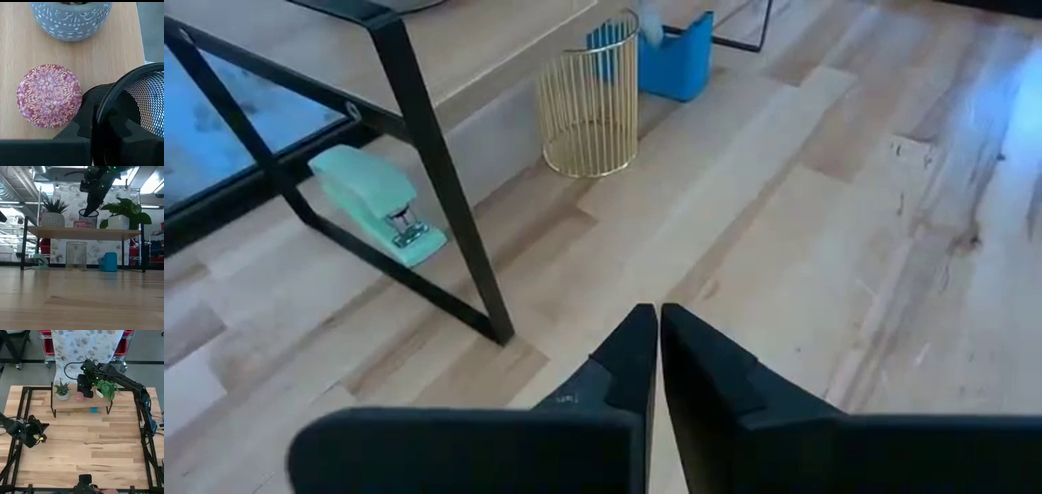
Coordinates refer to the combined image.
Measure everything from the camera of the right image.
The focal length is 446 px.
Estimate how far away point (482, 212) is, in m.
0.337
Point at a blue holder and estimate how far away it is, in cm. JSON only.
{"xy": [674, 58], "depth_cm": 40.1}
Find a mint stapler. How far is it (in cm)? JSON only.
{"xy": [381, 208], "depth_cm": 27.9}
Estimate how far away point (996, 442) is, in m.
0.035
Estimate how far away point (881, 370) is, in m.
0.244
